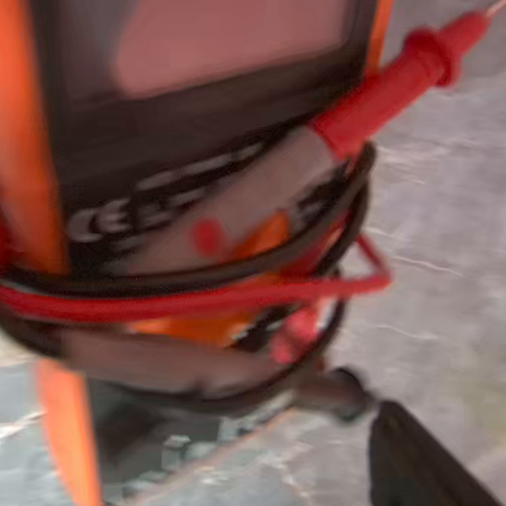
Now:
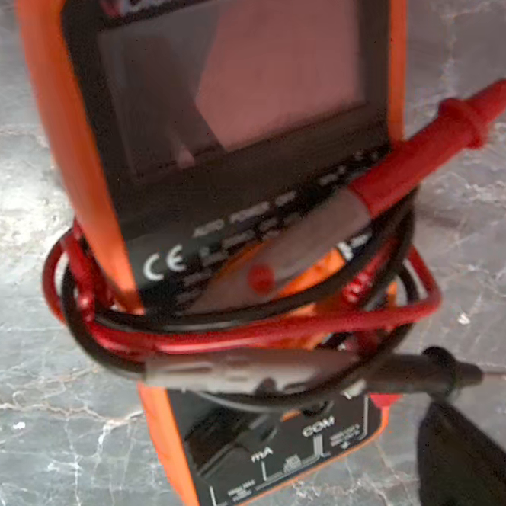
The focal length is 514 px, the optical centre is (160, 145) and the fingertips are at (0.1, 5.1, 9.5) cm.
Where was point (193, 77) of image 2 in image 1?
out of view
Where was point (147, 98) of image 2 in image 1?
out of view
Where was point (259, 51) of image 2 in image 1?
out of view
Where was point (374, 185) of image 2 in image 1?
[339, 125]
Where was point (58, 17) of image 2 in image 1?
out of view
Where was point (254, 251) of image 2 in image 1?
[202, 206]
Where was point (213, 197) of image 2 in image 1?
[165, 140]
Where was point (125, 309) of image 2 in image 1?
[48, 274]
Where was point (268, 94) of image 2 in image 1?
[243, 17]
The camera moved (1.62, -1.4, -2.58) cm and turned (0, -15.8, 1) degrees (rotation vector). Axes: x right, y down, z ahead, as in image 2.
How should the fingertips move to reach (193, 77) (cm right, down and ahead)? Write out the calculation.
Same point in image 1: out of view, so can't triangulate
Depth ≈ 10.3 cm
Right of the camera = (x - centre x) · depth / focal length = (193 - 160) · 10.3 / 514 = 0.7 cm
Down from the camera = (y - centre y) · depth / focal length = (77 - 145) · 10.3 / 514 = -1.4 cm
Offset = (right, down, depth) - fingertips = (0.7, -1.4, 10.3) - (0.1, 5.1, 9.5) = (0.6, -6.5, 0.8) cm
Is that point where the fingertips would close? no
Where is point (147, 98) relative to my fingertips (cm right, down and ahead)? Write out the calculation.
Same point in image 1: out of view, so can't triangulate
Depth ≈ 10.2 cm
Right of the camera = (x - centre x) · depth / focal length = (147 - 160) · 10.2 / 514 = -0.3 cm
Down from the camera = (y - centre y) · depth / focal length = (98 - 145) · 10.2 / 514 = -0.9 cm
Offset = (right, down, depth) - fingertips = (-0.3, -0.9, 10.2) - (0.1, 5.1, 9.5) = (-0.4, -6.0, 0.7) cm
Is that point where the fingertips would close? no
